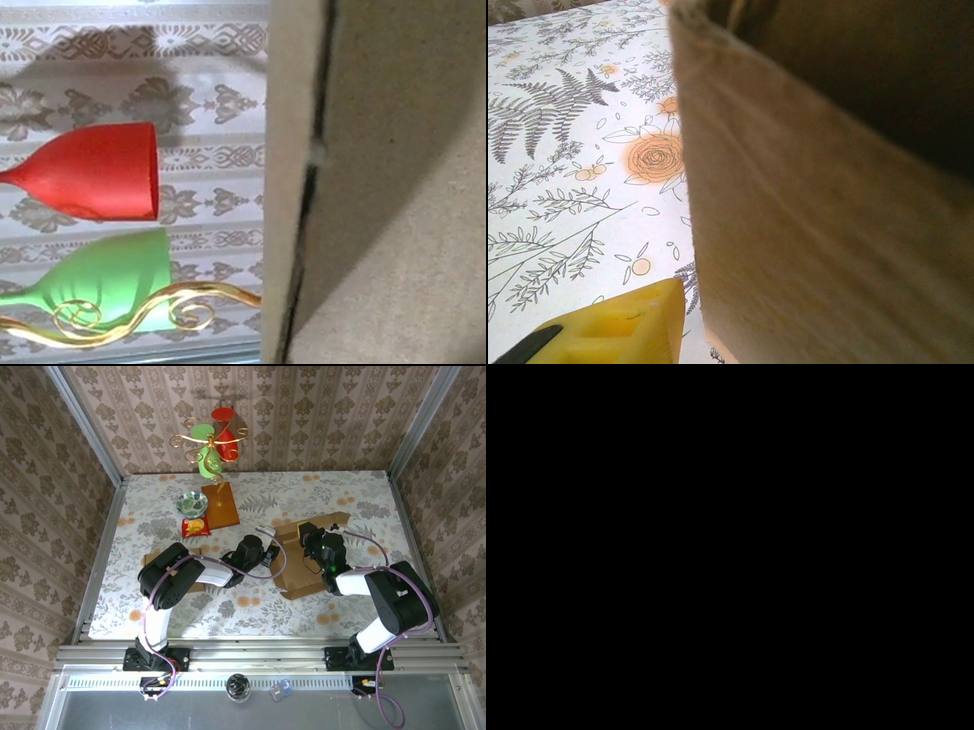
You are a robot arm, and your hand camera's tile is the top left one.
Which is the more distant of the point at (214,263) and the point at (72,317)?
The point at (214,263) is deeper.
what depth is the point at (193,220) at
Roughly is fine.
Roughly 660 mm from the viewpoint.
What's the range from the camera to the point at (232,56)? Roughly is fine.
Roughly 501 mm from the viewpoint.
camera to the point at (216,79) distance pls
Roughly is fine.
Depth: 518 mm.
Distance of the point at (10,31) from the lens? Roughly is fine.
It's about 459 mm away.
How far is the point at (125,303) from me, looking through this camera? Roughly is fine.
Looks like 420 mm.
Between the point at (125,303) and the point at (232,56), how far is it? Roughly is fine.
About 232 mm apart.
